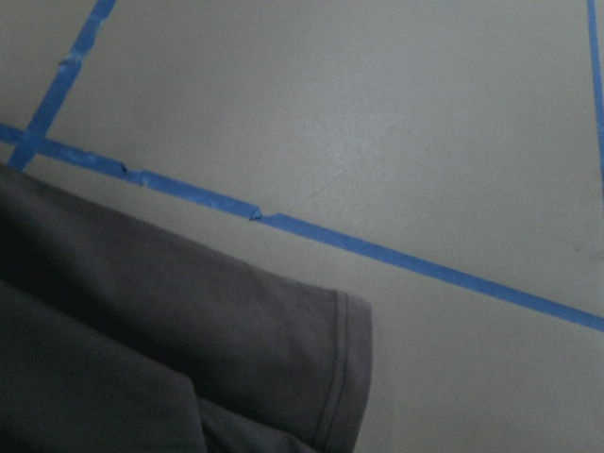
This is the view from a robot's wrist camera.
depth difference (the surface at (204,55) farther than the surface at (17,160)) (mm): 59
the surface at (176,255) distance from lens (mm): 231
point-to-point distance the surface at (204,55)–the surface at (122,98) (mm): 62
the surface at (254,375) depth from viewpoint (mm): 222
camera range to the surface at (568,195) (mm): 342
depth of the surface at (122,98) (mm): 255
